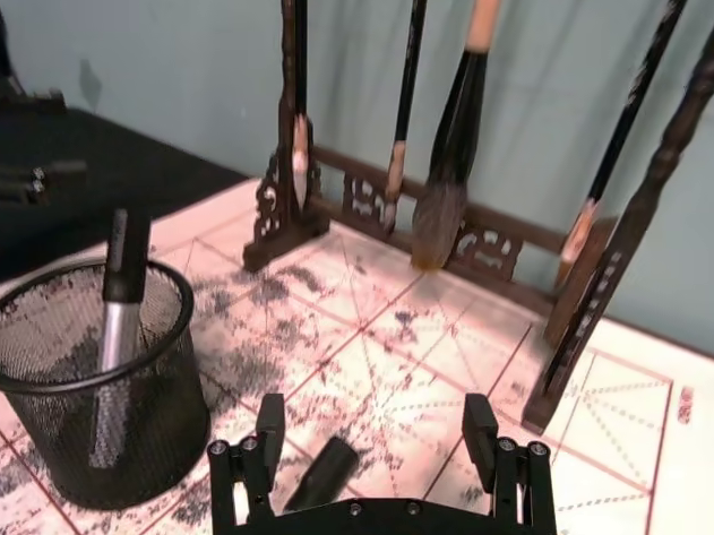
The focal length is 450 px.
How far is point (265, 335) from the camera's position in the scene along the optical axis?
0.33 m

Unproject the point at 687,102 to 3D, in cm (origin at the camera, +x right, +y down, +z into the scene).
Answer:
(15.1, -7.6, 20.4)

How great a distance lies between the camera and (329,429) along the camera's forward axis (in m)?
0.27

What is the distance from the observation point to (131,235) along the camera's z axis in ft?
0.71

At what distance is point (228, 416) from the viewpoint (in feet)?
0.90

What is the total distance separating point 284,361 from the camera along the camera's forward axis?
1.031ft

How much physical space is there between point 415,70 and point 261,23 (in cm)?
27.4

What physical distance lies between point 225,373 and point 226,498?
188mm

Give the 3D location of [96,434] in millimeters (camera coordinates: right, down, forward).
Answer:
(-115, 74, 193)

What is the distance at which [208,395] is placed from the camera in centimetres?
28.7

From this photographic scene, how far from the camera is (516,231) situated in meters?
0.28

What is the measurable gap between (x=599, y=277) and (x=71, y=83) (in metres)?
0.83

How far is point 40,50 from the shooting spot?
0.73 metres

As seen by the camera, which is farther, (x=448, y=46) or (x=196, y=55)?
(x=196, y=55)

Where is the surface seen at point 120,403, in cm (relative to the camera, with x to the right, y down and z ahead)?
(-10.2, 5.9, 19.0)

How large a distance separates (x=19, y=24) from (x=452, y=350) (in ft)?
2.88

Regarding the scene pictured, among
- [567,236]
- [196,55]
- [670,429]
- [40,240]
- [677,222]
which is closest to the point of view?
[567,236]

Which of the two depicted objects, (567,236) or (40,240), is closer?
(567,236)

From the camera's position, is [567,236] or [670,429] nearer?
[567,236]

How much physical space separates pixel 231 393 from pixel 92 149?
48.3 centimetres

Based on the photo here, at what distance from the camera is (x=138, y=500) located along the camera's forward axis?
0.23 m

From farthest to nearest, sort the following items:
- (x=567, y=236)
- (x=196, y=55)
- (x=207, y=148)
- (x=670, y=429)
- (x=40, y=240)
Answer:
1. (x=207, y=148)
2. (x=196, y=55)
3. (x=40, y=240)
4. (x=670, y=429)
5. (x=567, y=236)

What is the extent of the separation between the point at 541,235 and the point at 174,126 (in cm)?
52.9
